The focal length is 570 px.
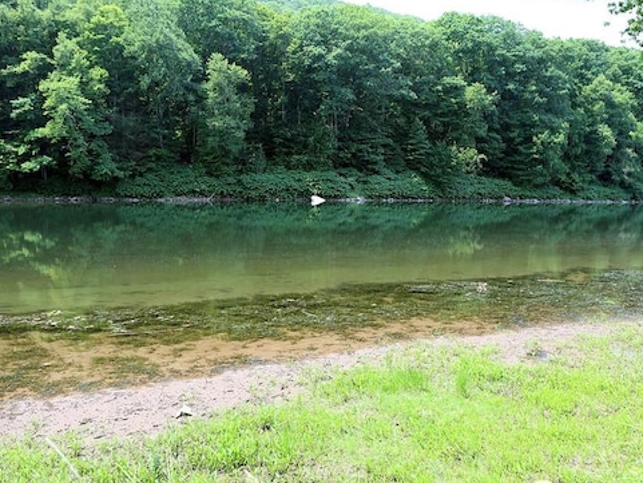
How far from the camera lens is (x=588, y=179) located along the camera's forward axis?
183 ft

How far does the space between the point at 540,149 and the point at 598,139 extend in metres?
8.23

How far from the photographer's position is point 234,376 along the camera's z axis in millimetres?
6379

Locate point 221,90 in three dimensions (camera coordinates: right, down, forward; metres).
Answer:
(-7.17, -10.82, 41.48)

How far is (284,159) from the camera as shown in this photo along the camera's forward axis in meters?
46.8

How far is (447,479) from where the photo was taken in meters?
3.72

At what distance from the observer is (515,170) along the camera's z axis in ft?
176

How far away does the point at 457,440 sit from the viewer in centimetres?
426

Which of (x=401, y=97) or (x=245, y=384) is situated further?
(x=401, y=97)

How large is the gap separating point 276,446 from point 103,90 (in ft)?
130

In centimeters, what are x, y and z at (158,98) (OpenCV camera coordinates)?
(-1230, -1079, 4383)

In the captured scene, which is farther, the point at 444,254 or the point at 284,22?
the point at 284,22

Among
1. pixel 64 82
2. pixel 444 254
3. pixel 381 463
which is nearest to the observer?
pixel 381 463

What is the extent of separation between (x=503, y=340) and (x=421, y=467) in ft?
13.6

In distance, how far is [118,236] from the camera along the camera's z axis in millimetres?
20341

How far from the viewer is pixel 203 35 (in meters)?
45.6

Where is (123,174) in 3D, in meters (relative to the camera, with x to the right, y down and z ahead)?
(-13.71, -4.63, 40.27)

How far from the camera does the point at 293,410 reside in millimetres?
5025

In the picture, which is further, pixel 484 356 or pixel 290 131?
pixel 290 131

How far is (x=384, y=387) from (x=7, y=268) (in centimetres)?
1140

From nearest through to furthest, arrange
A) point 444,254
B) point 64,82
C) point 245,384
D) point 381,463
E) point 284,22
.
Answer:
point 381,463, point 245,384, point 444,254, point 64,82, point 284,22

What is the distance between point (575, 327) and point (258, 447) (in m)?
6.01

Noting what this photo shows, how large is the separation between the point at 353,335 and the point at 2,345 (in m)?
4.73
